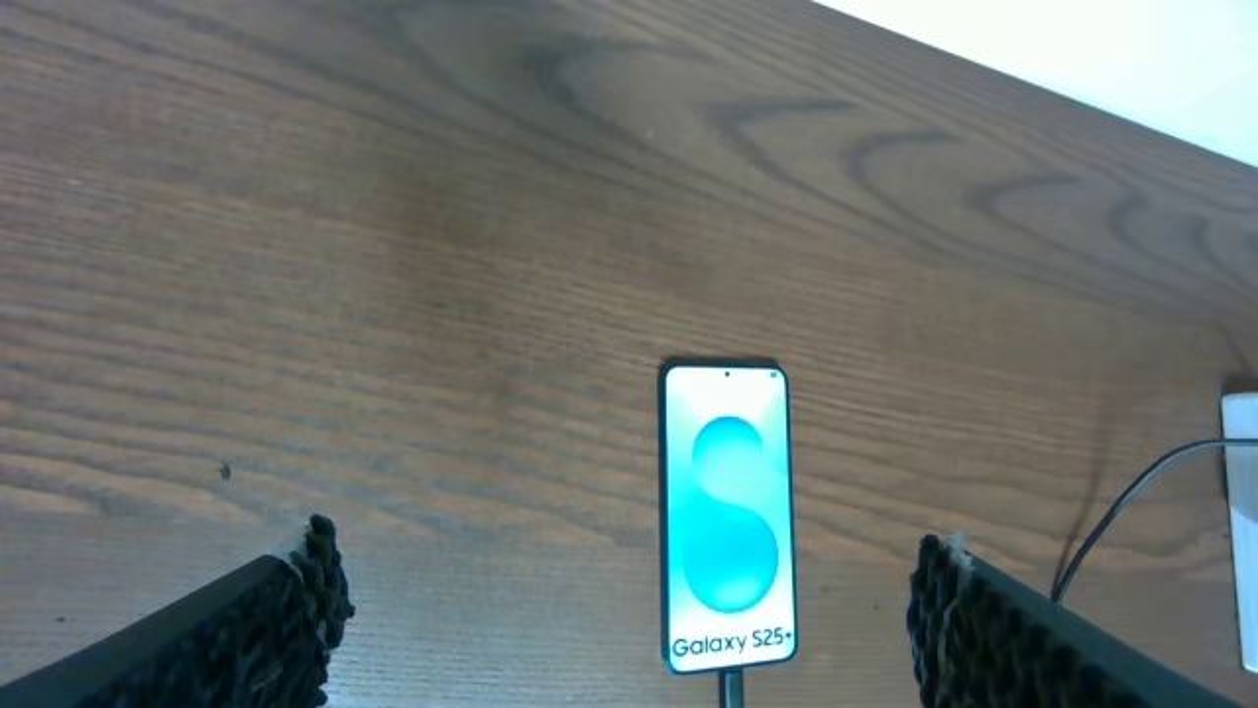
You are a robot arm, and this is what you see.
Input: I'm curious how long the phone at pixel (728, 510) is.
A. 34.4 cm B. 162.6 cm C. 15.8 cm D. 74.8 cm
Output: C. 15.8 cm
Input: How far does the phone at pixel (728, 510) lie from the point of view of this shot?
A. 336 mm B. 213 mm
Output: A. 336 mm
